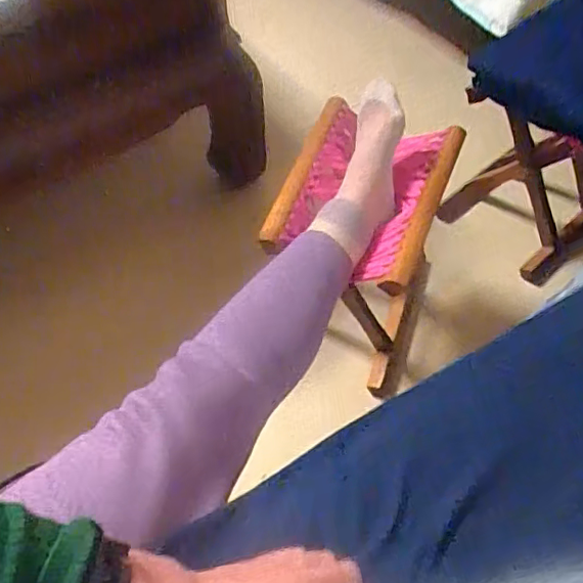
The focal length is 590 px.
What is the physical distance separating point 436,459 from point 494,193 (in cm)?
91.9

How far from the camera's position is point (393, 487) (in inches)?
20.32

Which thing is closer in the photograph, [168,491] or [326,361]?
[168,491]

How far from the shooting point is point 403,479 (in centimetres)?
52.2

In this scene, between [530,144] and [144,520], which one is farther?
[530,144]

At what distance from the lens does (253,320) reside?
2.179 feet

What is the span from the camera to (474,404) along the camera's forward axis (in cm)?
55.7

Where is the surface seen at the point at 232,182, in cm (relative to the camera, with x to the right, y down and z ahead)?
(-13.7, -25.4, 138.4)

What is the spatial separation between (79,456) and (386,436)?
0.884ft

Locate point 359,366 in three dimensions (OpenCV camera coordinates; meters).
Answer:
(0.124, 0.137, 1.085)

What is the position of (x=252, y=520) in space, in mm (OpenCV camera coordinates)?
(-33, 194, 504)

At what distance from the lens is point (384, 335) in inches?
42.46

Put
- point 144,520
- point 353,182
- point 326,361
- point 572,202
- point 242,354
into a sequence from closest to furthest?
point 144,520, point 242,354, point 353,182, point 326,361, point 572,202

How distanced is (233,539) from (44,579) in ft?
0.621

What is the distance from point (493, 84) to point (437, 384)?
2.010ft

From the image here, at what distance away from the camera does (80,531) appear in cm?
36.4

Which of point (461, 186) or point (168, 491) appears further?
point (461, 186)

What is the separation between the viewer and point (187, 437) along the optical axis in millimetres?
505

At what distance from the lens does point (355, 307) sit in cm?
106.3

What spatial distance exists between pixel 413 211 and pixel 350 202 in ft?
0.290

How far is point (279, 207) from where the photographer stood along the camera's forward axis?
800mm

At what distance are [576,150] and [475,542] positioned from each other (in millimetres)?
860

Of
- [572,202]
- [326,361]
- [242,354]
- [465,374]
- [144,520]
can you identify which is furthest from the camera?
[572,202]
